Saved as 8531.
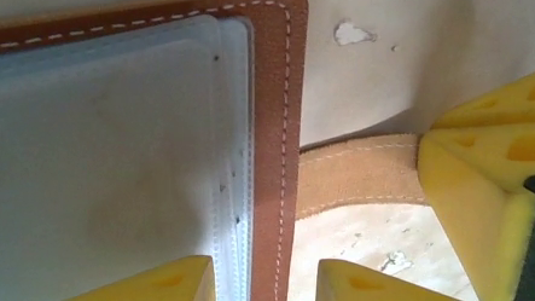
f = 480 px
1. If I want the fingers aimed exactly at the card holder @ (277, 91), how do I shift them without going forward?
right: 0.2 cm; up: 3.4 cm
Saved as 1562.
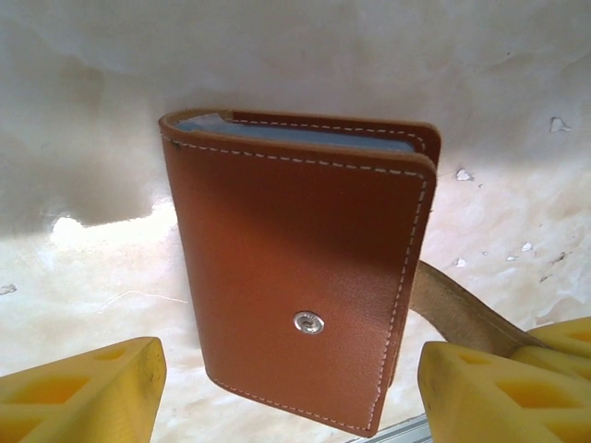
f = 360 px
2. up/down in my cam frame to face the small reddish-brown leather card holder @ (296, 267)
up
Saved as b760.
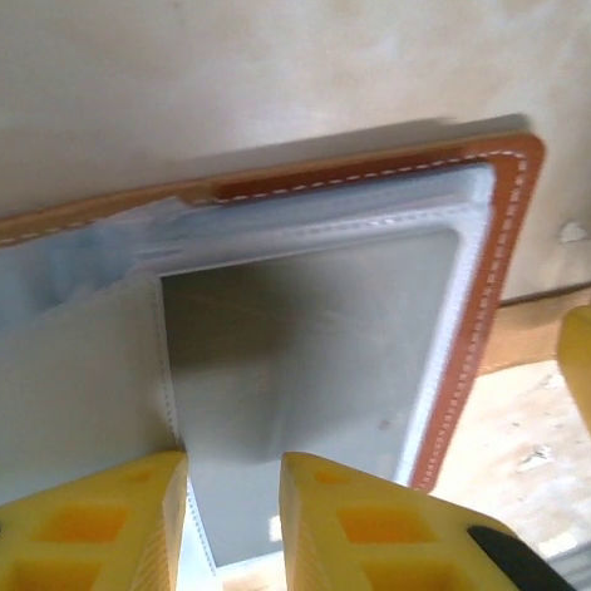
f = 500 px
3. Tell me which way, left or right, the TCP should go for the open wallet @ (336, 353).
right
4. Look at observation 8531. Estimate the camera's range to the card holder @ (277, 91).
around 9.3 cm
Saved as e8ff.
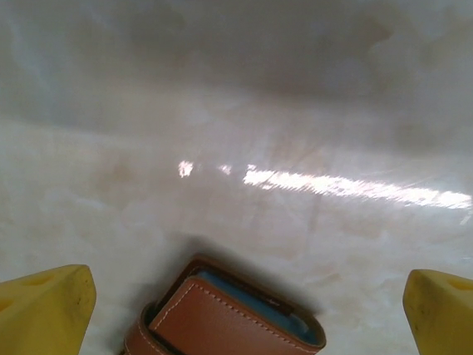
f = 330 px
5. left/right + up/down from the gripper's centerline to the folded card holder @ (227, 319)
left: 1.0 cm; down: 5.6 cm
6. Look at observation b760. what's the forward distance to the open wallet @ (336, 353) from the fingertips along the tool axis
around 1.1 cm
